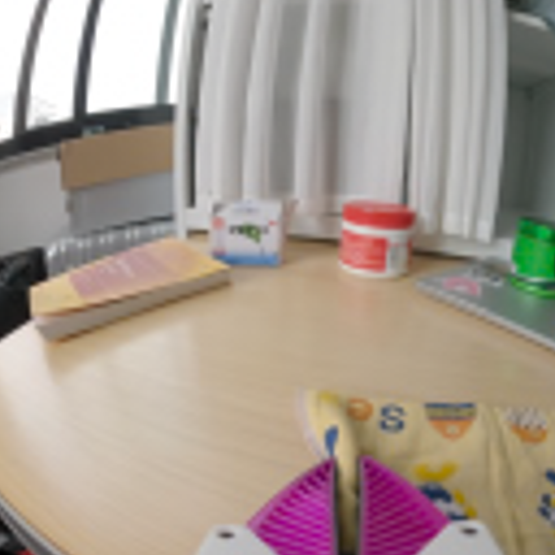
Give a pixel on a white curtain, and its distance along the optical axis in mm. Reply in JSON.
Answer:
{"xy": [344, 28], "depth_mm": 508}

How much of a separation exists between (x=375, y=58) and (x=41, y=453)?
0.634 m

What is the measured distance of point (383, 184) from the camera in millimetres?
551

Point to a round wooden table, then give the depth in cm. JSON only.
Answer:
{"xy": [158, 396], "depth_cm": 25.9}

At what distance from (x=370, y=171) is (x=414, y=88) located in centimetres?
14.8

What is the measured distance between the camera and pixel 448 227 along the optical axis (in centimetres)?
50.7

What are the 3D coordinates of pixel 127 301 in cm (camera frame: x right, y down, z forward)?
(-16.0, 2.2, 38.1)

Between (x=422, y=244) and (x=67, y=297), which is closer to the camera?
(x=67, y=297)

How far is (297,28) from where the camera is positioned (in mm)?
514

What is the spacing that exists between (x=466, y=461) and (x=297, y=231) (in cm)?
49.1

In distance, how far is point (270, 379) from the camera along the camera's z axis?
27.8cm

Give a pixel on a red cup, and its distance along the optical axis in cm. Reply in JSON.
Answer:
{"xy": [379, 236], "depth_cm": 45.7}

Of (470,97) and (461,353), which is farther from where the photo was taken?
(470,97)

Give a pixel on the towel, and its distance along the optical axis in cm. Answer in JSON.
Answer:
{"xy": [513, 470], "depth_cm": 15.8}

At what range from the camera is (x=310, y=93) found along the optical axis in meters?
0.517

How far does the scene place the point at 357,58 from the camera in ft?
1.706

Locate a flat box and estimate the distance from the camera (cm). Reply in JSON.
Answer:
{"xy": [127, 279], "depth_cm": 42.8}

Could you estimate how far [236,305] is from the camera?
0.407m

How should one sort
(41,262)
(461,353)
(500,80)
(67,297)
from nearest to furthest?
(461,353)
(67,297)
(500,80)
(41,262)

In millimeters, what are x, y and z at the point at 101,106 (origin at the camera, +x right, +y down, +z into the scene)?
(-617, -588, 1090)

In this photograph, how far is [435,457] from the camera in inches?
6.98

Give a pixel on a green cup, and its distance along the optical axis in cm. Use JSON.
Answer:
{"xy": [544, 253], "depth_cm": 37.0}

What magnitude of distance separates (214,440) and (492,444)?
0.547ft
